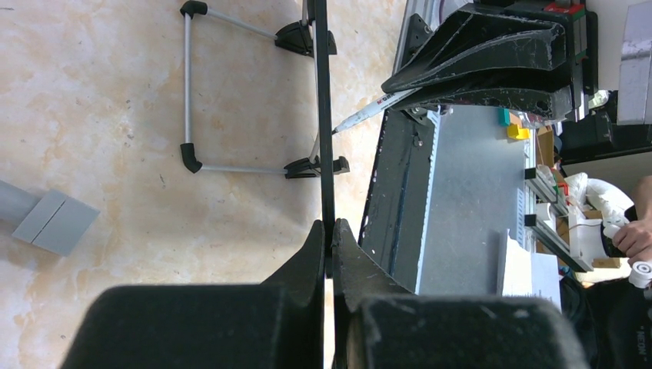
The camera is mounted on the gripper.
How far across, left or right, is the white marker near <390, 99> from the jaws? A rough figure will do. 5 centimeters right.
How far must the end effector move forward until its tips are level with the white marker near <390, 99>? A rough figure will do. 14 centimeters.
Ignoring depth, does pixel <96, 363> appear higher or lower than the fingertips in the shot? Lower.
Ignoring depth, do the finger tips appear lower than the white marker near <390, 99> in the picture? Yes.
